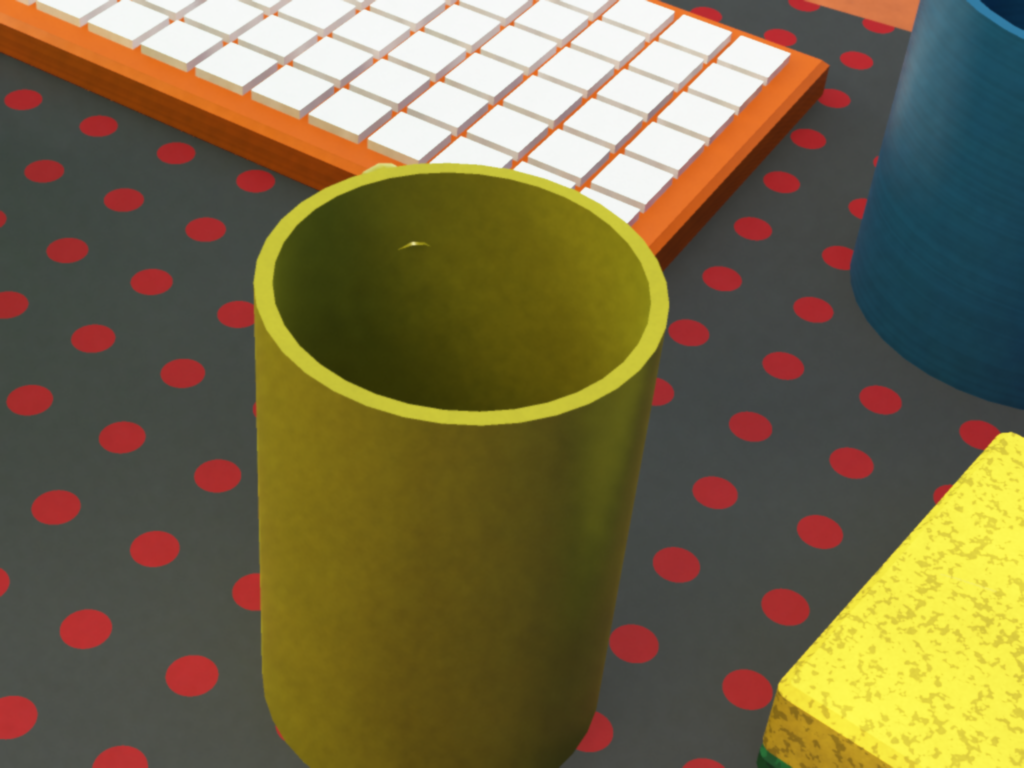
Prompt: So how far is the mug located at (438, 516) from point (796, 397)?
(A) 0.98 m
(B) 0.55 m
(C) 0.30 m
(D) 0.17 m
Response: D

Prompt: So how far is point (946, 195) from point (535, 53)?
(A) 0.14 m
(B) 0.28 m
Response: A

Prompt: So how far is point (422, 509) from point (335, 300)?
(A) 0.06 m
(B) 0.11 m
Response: A

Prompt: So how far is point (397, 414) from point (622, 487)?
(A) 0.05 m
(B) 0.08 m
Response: A

